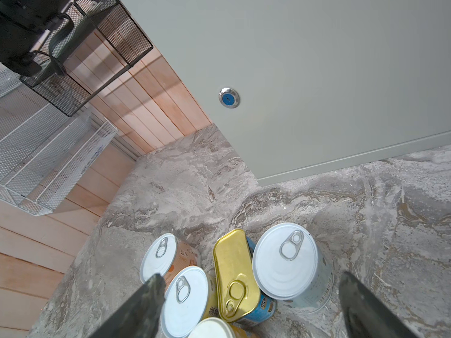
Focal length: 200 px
The forward offset of the white-topped can at pixel (292,270) from the gripper's fingertips along the gripper's pointing direction is 0.076 m.
Compared with the fingertips, the white-topped can at pixel (292,270) sits off to the side by 0.045 m to the right.
